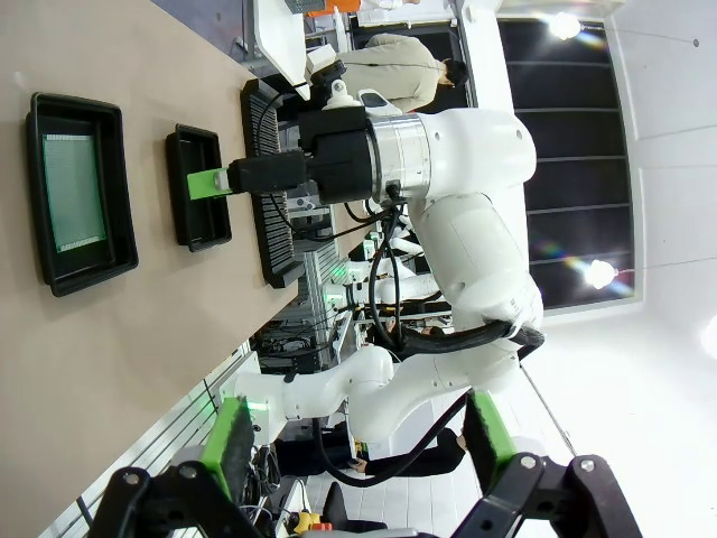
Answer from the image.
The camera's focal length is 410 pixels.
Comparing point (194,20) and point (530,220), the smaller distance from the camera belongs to point (194,20).
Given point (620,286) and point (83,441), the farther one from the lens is point (620,286).
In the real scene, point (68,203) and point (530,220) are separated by 5422 mm, point to point.
